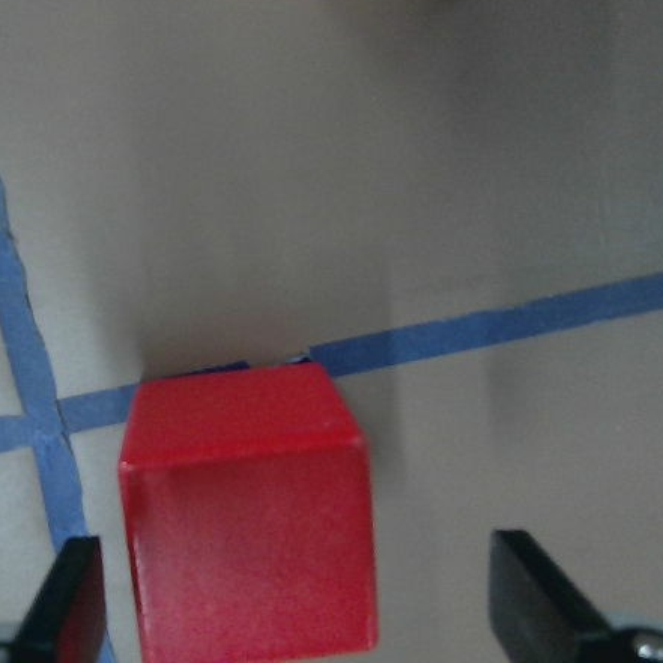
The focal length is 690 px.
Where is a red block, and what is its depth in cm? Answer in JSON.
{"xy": [245, 481], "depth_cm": 13.5}
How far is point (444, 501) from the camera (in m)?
0.193
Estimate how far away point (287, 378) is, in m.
0.171
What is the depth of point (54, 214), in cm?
17.1
